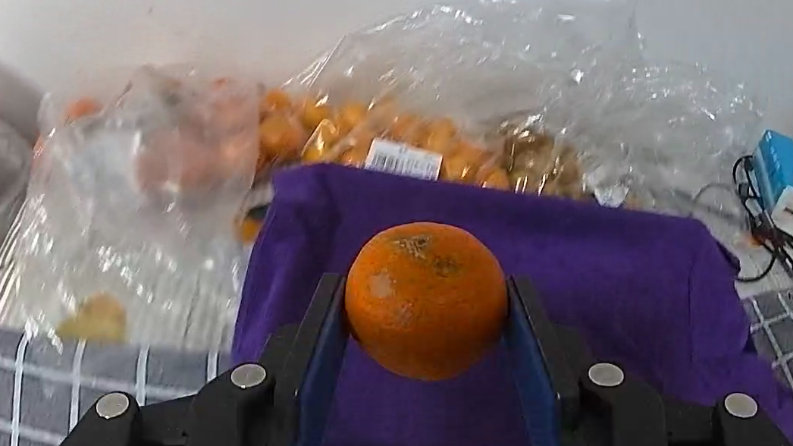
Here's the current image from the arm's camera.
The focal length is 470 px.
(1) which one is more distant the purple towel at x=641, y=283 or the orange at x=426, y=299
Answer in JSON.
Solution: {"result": "purple towel"}
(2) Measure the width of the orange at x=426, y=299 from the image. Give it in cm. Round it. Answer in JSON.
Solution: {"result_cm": 4}
